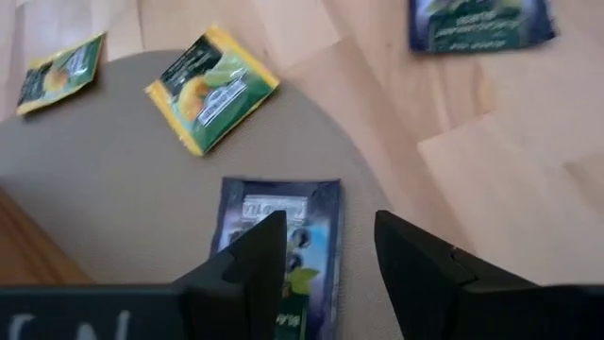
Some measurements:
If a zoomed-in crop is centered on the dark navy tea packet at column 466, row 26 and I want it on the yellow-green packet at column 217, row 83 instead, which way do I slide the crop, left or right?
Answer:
left
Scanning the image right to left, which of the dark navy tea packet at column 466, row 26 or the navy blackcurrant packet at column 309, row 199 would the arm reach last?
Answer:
the navy blackcurrant packet
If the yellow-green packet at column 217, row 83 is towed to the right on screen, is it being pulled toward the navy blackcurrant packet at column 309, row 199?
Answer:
yes
